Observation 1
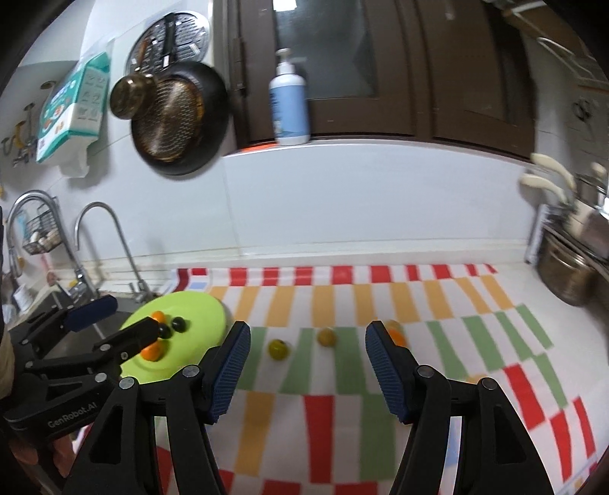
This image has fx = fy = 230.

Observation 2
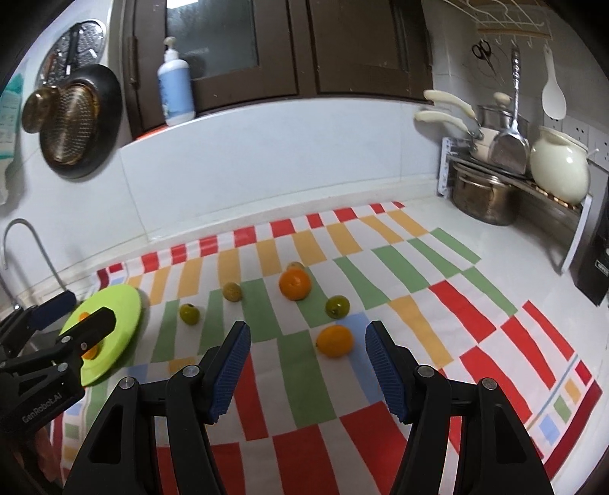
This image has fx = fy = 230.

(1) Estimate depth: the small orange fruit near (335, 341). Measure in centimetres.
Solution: 21.8
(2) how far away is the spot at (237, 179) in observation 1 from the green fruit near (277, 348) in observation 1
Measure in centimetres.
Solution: 29.6
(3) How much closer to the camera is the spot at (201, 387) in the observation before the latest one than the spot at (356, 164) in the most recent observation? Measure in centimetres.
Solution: 39.9
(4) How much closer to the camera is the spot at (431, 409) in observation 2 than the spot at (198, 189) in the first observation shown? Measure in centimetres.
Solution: 35.1
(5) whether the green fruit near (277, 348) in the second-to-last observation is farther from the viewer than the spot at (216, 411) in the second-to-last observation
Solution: Yes.
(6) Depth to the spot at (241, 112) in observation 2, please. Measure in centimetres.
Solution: 33.9
